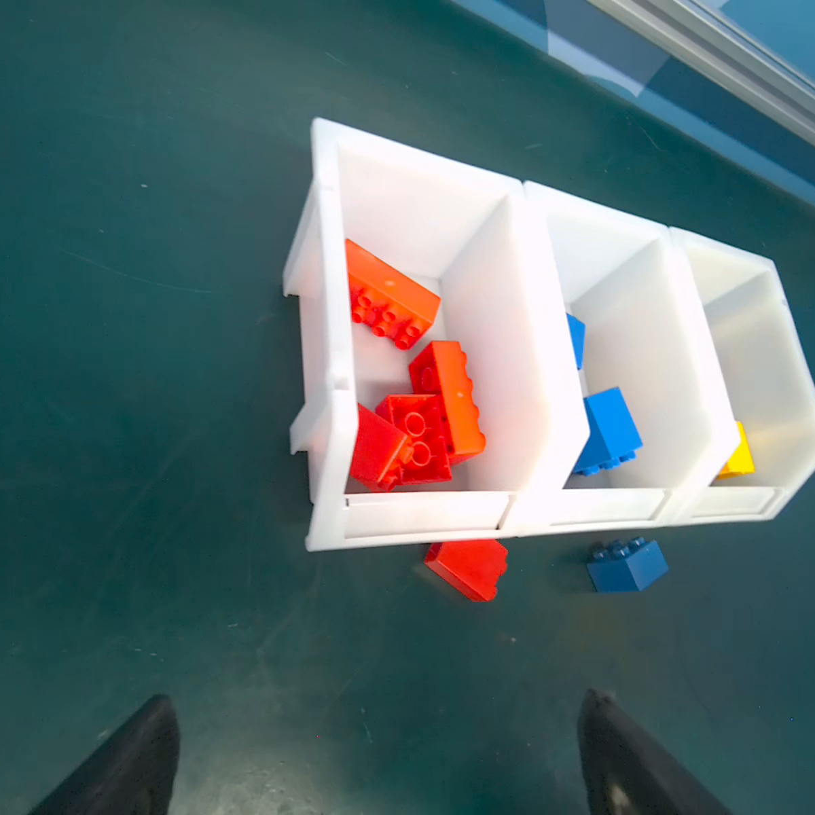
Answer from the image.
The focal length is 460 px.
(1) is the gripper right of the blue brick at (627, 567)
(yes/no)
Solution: no
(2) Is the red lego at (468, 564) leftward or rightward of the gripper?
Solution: I'm going with right.
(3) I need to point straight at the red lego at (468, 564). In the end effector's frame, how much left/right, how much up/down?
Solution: To center the red lego at (468, 564) on the tool axis, the gripper moves 53 mm to the right and 82 mm down.
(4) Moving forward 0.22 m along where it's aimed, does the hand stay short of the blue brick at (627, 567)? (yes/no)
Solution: no
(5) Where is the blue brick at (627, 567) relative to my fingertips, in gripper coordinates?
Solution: Shift 153 mm to the right, 100 mm down and 149 mm forward.
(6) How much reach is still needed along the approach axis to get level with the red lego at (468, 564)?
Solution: I'd say 131 mm.
